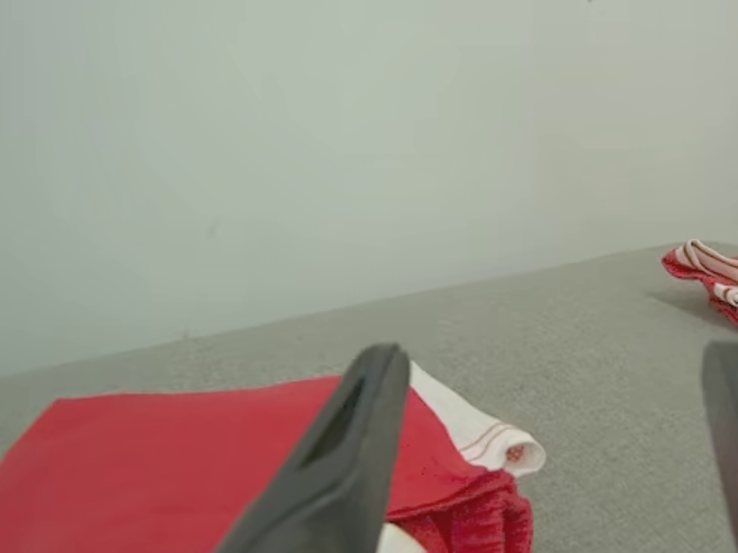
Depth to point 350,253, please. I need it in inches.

Estimated at 27.3 inches.

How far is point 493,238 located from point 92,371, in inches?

17.3 inches

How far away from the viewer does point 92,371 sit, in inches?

Approximately 16.6 inches.

